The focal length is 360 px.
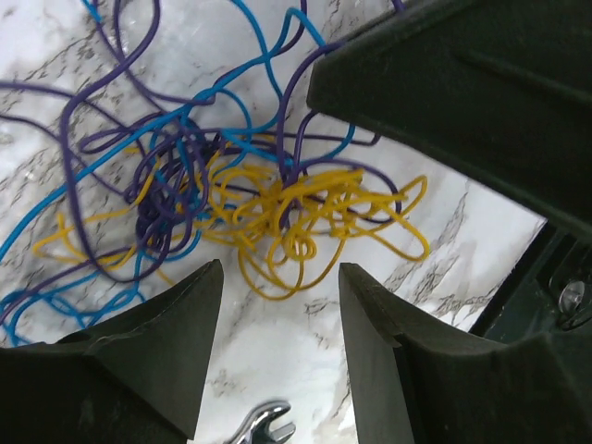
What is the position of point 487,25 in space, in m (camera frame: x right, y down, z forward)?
(0.037, -0.040, 0.070)

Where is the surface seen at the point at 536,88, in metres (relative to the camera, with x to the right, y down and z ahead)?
(0.048, -0.028, 0.073)

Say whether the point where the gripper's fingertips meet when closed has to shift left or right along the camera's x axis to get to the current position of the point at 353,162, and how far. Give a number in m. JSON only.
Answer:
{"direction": "right", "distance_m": 0.034}

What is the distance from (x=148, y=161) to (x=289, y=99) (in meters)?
0.065

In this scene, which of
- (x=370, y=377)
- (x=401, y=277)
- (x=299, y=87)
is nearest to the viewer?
(x=370, y=377)

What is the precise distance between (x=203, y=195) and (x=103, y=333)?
3.12 inches

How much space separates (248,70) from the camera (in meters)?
0.149

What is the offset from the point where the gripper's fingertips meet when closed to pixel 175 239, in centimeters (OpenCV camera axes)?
(-4.6, -1.3, 0.4)

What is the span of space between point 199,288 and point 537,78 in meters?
0.102

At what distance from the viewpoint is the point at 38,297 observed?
5.40 inches

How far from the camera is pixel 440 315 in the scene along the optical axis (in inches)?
9.38

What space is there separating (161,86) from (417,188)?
0.455ft

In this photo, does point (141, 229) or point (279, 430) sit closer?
point (141, 229)

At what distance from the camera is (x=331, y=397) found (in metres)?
0.216

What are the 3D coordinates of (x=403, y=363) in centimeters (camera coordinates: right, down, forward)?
(2.0, 2.6, 6.8)

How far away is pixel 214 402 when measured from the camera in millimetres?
184

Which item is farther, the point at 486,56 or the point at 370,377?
the point at 370,377

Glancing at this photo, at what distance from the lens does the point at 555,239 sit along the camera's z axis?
266 millimetres

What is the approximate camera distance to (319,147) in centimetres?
17.1

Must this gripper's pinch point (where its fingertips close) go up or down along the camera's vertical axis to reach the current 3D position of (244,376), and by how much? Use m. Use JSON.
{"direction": "down", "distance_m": 0.059}

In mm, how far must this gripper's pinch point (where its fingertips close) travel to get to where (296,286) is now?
39

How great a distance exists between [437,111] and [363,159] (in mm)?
99

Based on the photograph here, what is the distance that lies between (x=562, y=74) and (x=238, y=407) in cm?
19.3

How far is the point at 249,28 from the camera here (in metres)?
0.145

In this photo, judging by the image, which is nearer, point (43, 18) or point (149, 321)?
point (149, 321)

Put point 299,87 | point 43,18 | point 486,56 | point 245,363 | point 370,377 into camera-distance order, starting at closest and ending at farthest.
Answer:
point 486,56, point 370,377, point 43,18, point 299,87, point 245,363

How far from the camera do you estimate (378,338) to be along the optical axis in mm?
86
